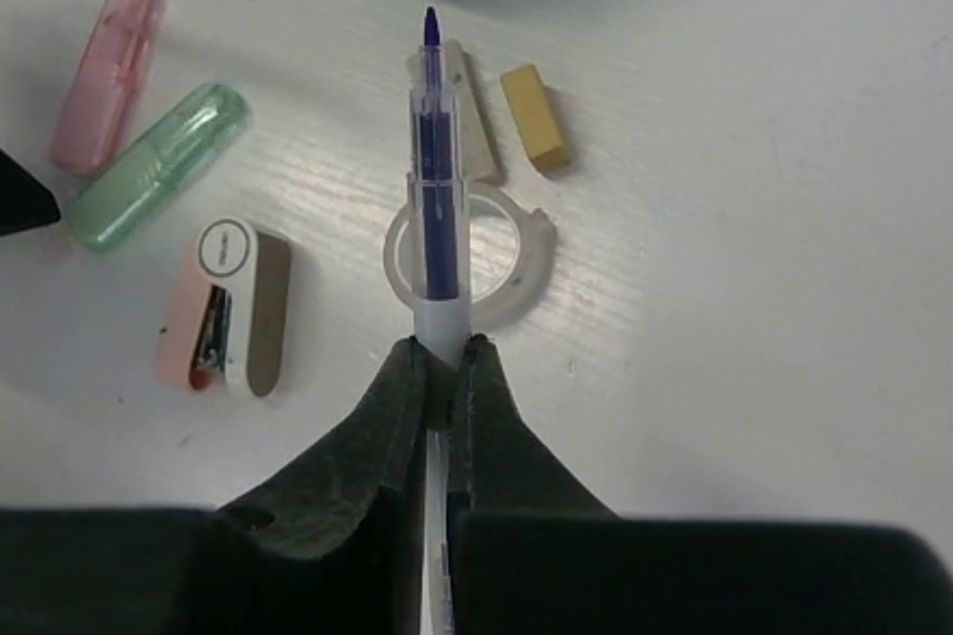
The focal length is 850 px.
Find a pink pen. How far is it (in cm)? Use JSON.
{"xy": [111, 70], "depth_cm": 34.5}
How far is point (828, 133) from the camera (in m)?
0.281
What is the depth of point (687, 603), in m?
0.032
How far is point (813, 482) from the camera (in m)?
0.265
